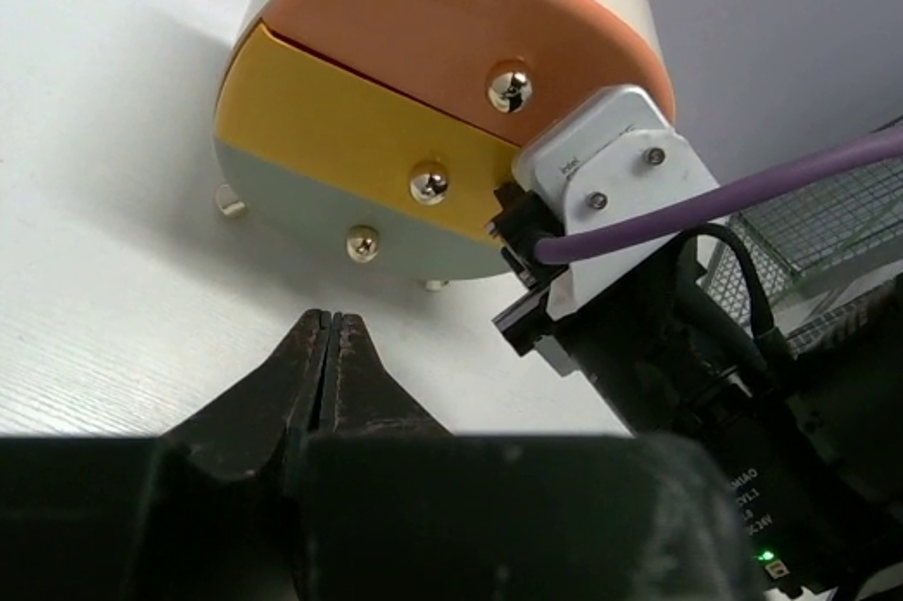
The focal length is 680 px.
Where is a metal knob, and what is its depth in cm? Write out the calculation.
Pixel: (510, 90)
Endpoints: (494, 107), (527, 74)
Size in the image = √((527 − 494)² + (107 − 74)²) = 47 px
Real size ≈ 2.0 cm
Distance from the camera = focal length × real size / size in the image = 680 × 2.0 / 47 = 28.9 cm
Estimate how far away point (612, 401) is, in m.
0.256
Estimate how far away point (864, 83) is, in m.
0.580
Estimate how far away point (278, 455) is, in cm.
7.4
